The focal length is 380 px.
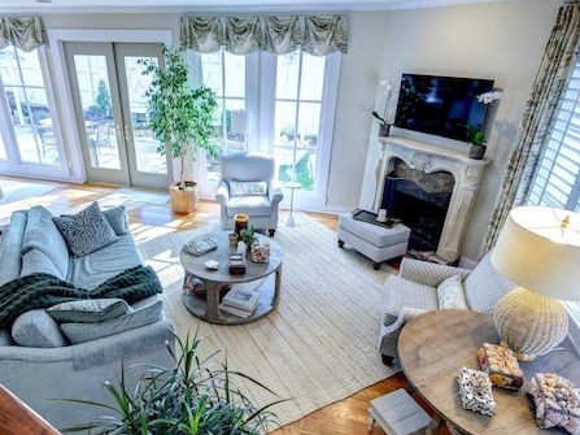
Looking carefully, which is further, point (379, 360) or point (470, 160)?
point (470, 160)

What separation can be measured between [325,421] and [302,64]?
12.7 feet

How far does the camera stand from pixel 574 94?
293 centimetres

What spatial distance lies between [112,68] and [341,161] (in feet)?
11.1

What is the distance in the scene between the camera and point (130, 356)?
1.99m

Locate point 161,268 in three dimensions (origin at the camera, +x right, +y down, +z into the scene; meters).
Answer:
(-1.33, 0.52, 3.73)

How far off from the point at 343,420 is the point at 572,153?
95.1 inches

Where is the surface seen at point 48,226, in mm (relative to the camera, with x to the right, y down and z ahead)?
(-1986, 75, 2883)

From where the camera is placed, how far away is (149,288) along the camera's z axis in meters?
2.44

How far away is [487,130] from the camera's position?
3.70 m

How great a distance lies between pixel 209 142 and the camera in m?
5.07

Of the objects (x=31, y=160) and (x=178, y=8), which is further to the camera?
(x=31, y=160)

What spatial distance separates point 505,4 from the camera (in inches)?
133

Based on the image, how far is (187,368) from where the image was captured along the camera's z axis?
1391mm

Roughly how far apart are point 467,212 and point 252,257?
2.25 m

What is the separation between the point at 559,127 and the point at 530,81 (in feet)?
1.84

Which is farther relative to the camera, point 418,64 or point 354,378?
point 418,64

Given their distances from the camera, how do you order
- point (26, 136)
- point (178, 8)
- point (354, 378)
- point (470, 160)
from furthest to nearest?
1. point (26, 136)
2. point (178, 8)
3. point (470, 160)
4. point (354, 378)

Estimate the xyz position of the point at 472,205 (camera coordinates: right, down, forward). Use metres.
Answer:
(1.77, -0.11, 3.91)

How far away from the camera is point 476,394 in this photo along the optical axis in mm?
1780

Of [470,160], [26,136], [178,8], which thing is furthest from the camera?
[26,136]

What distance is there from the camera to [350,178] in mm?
5027

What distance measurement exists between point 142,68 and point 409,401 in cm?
491
